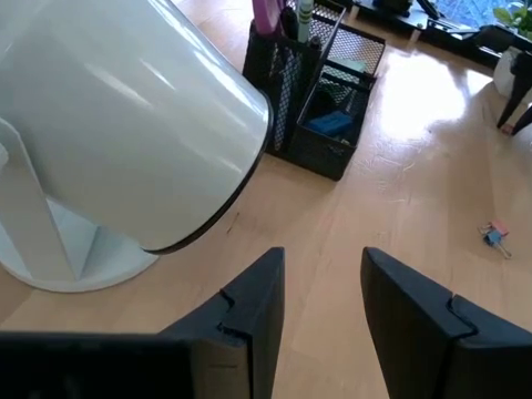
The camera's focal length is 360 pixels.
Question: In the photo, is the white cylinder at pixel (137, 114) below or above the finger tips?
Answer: In the photo, the white cylinder at pixel (137, 114) is above the finger tips.

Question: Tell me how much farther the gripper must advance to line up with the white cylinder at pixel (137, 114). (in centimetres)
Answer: Estimated 3.9 centimetres.

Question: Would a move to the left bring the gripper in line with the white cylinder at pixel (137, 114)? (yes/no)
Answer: yes

